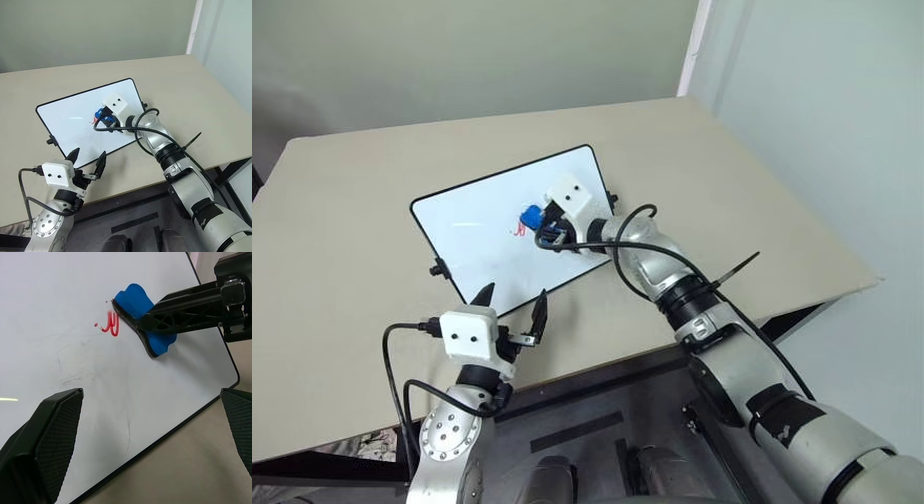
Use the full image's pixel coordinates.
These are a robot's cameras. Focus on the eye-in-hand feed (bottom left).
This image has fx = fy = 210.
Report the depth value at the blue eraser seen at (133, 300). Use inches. 7.4 in
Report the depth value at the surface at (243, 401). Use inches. 3.3 in
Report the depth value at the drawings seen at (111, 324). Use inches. 7.2 in
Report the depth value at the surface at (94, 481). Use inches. 5.6 in
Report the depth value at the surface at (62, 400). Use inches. 3.2 in
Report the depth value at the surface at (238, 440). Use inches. 3.4 in
